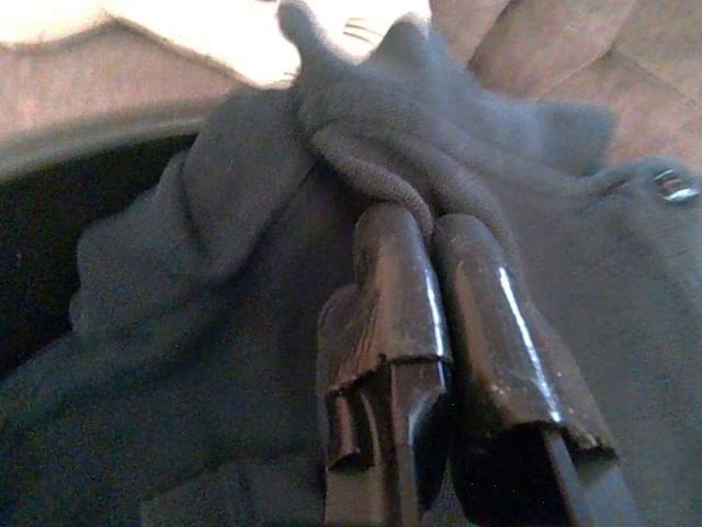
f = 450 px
Q1. Need to know if the surface at (x=541, y=62) is further from the camera than the surface at (x=396, y=159). Answer yes or no.
A1. Yes

Q2. What's the depth of the surface at (x=417, y=230) in this frame? Answer in centimetres. Number only.
A2. 8

Q3. Along the camera's optical axis, how much farther is the surface at (x=308, y=257) than the surface at (x=427, y=249)? Answer in centimetres. Number only.
A3. 2

Q4. what is distance between the surface at (x=308, y=257) and the surface at (x=167, y=462)
Answer in centimetres. Number only.
A4. 6

